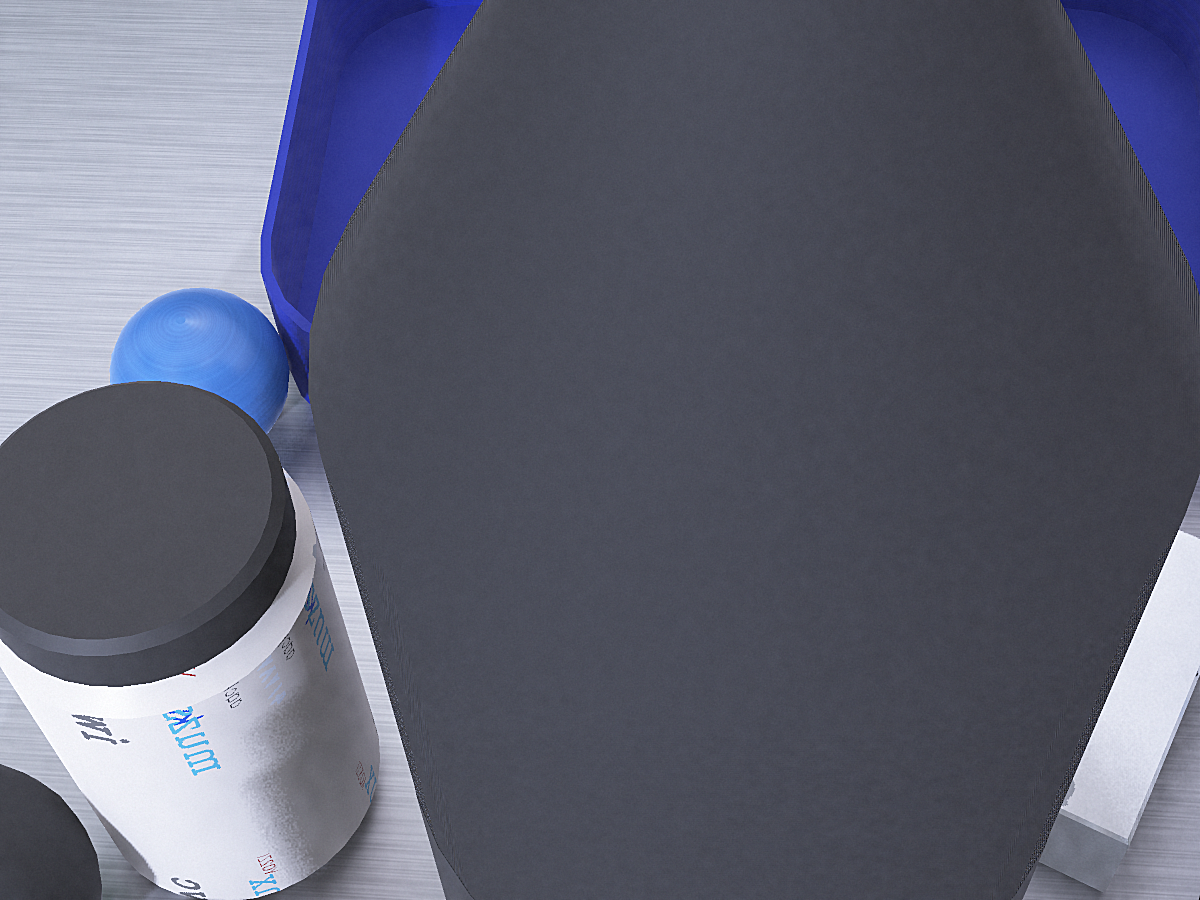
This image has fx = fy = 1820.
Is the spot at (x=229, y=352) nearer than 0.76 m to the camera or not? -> yes
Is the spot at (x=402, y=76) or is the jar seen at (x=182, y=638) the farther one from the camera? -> Given the spot at (x=402, y=76) and the jar seen at (x=182, y=638), the farther one from the lens is the spot at (x=402, y=76).
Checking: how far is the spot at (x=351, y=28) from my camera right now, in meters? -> Seen from the camera, the spot at (x=351, y=28) lies at a depth of 0.528 m.
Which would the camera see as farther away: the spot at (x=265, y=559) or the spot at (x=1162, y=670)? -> In terms of distance to the camera, between the spot at (x=265, y=559) and the spot at (x=1162, y=670) the larger belongs to the spot at (x=1162, y=670).
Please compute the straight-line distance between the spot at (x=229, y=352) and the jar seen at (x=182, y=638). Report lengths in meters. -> From the spot at (x=229, y=352) to the jar seen at (x=182, y=638) it is 0.137 m.
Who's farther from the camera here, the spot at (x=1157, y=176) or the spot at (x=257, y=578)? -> Given the spot at (x=1157, y=176) and the spot at (x=257, y=578), the farther one from the lens is the spot at (x=1157, y=176).
